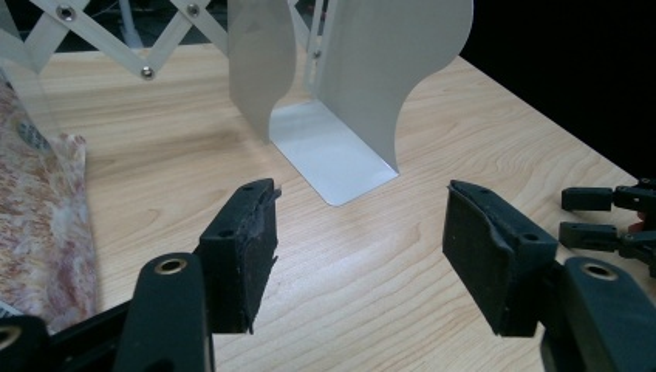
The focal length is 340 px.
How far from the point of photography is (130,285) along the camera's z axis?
0.205 m

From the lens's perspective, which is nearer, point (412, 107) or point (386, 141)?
point (386, 141)

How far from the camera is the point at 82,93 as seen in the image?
0.309 metres

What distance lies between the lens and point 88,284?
191 millimetres

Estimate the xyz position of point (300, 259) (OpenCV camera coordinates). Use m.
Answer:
(-0.020, 0.052, 0.242)

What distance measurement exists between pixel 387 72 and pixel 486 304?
24.9 centimetres

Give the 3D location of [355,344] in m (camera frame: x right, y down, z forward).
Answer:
(0.017, 0.099, 0.209)

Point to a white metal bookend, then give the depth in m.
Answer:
(341,109), 0.355 m

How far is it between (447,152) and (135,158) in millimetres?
304

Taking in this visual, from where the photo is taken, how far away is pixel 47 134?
0.750 ft

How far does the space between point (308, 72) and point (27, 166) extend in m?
0.244

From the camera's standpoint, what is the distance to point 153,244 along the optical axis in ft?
0.743

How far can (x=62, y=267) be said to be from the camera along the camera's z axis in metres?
0.181

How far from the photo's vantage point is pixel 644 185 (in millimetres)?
311

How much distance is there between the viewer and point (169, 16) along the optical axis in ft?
5.638

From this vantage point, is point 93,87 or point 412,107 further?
point 412,107

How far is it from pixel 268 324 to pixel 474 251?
15.9 centimetres

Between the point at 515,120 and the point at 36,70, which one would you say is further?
the point at 515,120
